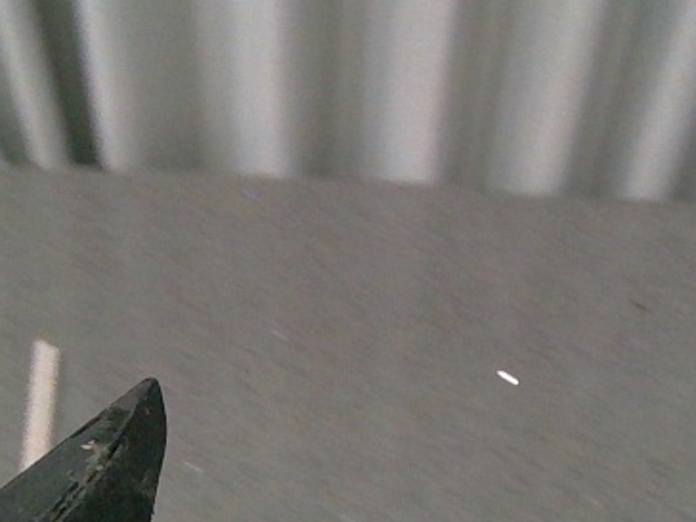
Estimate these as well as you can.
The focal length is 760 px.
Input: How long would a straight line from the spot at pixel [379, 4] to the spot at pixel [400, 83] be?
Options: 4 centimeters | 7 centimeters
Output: 7 centimeters
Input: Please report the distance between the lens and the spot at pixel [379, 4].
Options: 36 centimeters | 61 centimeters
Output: 61 centimeters
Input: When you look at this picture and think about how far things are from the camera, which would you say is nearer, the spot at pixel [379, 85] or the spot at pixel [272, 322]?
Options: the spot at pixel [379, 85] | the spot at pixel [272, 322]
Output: the spot at pixel [272, 322]
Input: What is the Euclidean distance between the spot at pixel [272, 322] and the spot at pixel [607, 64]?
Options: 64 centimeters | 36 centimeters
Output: 36 centimeters
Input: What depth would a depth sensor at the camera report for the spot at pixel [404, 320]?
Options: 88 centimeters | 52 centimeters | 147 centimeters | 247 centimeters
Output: 52 centimeters
